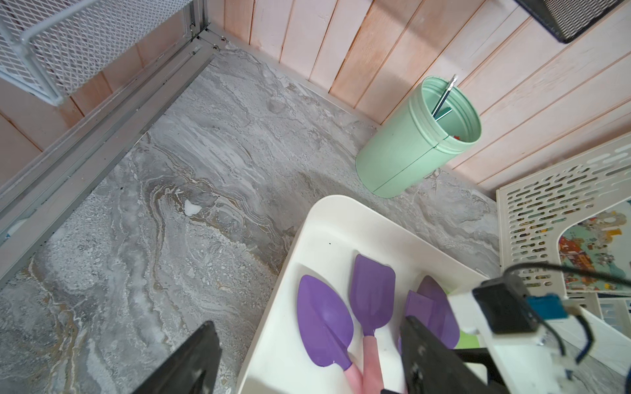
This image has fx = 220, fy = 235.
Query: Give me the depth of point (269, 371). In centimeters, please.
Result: approx. 24.4 centimeters
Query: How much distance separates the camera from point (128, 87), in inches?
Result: approx. 13.4 inches
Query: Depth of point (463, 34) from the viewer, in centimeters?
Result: approx. 33.6 centimeters
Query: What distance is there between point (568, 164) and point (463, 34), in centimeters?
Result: approx. 30.7 centimeters
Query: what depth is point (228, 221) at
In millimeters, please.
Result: approx. 291 millimeters
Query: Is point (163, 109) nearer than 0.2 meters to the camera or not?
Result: no
